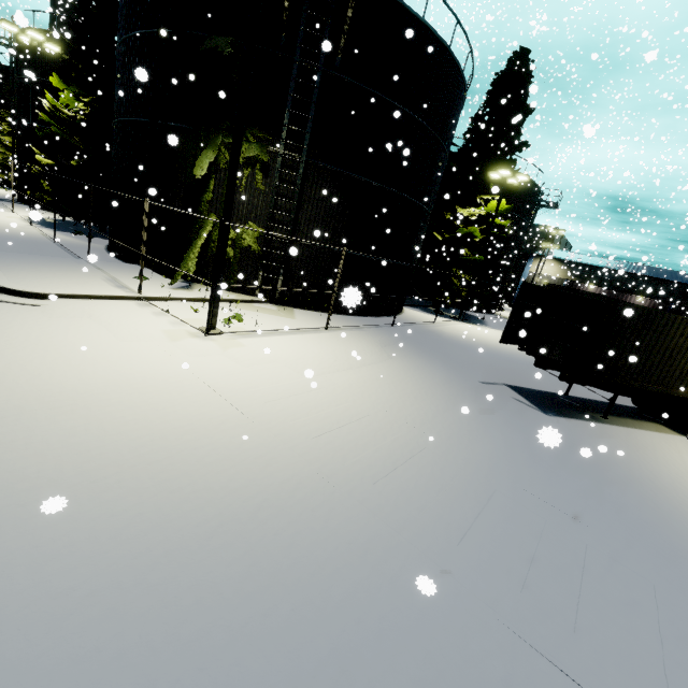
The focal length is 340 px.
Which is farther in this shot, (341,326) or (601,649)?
(341,326)

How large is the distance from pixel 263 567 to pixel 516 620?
2840 mm

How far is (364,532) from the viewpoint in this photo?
4.45m

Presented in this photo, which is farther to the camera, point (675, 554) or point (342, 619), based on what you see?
point (675, 554)

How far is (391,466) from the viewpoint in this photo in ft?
19.6

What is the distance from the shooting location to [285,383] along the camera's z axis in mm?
8133

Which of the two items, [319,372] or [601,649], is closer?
[601,649]

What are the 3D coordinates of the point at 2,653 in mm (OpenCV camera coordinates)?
(-2529, 2290, 2549)

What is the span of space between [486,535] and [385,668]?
2505 millimetres

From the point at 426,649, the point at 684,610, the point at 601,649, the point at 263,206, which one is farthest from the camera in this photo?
the point at 263,206

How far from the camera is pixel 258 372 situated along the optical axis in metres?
8.36

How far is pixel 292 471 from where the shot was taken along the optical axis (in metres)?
5.23

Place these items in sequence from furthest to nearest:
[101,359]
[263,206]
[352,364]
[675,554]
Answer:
[263,206]
[352,364]
[101,359]
[675,554]

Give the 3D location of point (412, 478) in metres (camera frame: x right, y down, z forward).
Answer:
(1.15, 2.27, 5.78)

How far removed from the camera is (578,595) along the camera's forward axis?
4.33 m

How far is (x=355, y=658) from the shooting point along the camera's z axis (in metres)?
3.08

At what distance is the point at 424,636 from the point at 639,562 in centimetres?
407

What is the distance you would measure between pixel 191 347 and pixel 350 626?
708 centimetres

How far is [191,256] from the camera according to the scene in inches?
521

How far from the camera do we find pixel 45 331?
25.2 feet

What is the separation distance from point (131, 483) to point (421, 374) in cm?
871

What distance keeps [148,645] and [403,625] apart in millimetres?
2311

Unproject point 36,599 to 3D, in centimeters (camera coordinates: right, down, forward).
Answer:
(-261, 217, 292)
